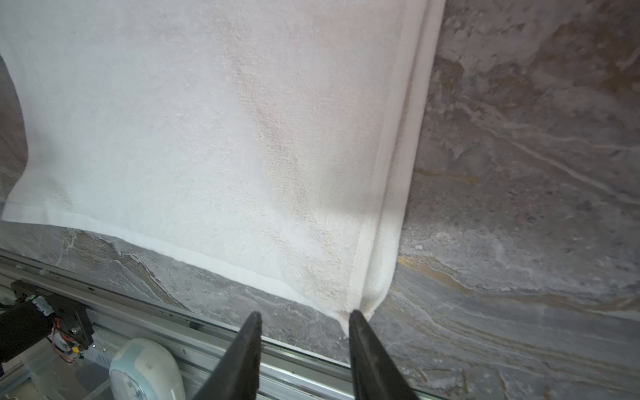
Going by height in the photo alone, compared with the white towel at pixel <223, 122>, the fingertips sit lower.
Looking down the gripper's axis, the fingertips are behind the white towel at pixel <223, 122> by 9.4 cm.
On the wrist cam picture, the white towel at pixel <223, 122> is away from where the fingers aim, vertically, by 6.1 cm up.
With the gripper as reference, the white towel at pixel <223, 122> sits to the left.
